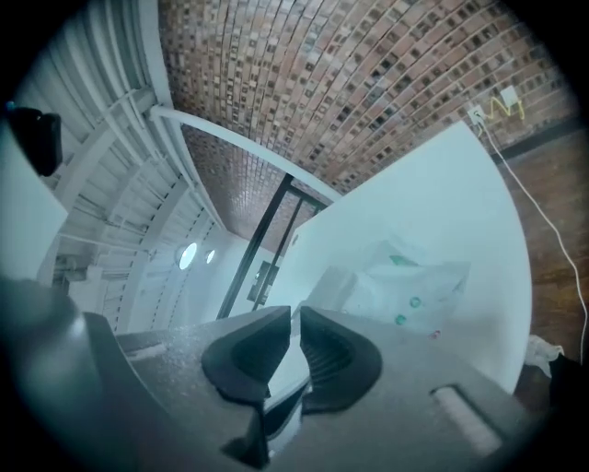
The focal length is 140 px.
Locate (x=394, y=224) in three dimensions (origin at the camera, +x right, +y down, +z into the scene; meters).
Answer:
(0.162, -0.019, 0.200)

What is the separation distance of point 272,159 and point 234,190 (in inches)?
54.78

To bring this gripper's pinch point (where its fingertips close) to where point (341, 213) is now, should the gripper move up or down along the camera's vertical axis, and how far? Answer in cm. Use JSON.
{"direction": "up", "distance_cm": 11.7}

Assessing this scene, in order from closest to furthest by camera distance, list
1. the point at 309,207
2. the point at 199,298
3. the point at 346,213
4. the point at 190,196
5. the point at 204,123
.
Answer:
the point at 346,213
the point at 204,123
the point at 309,207
the point at 190,196
the point at 199,298

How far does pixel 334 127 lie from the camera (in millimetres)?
758

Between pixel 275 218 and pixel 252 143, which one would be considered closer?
pixel 252 143

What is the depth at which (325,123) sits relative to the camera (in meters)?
0.758

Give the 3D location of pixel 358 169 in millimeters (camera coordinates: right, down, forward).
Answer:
(498, -526, 983)

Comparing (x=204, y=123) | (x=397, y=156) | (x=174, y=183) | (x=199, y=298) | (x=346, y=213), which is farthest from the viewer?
(x=199, y=298)

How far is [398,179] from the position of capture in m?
0.222

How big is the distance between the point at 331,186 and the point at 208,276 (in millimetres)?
4870

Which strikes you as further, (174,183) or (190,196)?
(190,196)

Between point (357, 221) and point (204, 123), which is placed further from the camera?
point (204, 123)

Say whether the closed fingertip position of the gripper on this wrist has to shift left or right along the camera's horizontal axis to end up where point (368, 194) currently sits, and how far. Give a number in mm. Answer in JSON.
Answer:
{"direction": "right", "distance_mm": 180}

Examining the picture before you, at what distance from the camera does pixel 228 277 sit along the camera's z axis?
447.9 cm

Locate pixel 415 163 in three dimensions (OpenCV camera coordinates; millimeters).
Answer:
(216, -130, 187)

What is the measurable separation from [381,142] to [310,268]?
0.913 metres

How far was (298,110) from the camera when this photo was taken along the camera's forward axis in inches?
28.50

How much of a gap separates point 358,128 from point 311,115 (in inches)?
12.25

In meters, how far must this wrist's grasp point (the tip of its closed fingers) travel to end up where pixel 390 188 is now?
0.276

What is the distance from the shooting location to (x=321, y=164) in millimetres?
1091

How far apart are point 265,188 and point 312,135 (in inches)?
40.65

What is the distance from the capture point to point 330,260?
337 millimetres

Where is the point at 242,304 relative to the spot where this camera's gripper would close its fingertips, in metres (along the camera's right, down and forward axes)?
(-1.925, 2.467, 4.504)

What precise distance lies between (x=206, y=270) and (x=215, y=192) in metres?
3.134

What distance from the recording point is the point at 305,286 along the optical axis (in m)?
0.396

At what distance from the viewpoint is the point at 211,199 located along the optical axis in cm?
294.5
